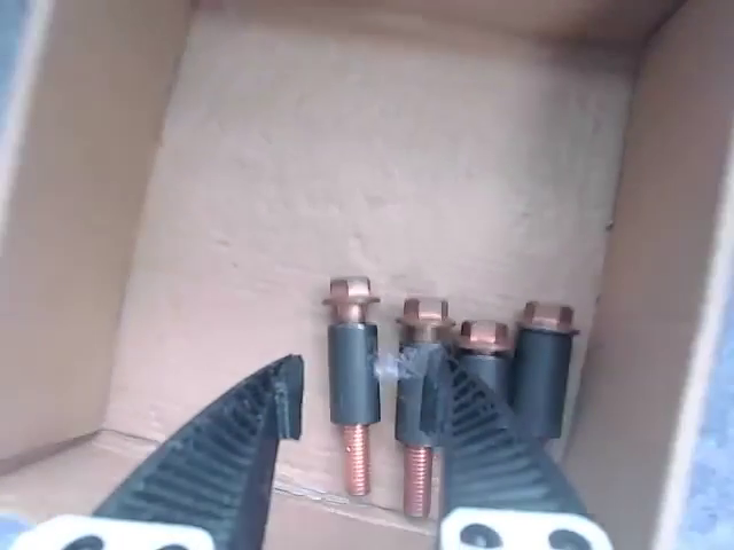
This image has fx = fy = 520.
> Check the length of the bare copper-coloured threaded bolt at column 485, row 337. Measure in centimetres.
1.8 centimetres.
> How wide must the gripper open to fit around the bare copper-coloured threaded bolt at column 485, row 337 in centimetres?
1.1 centimetres.
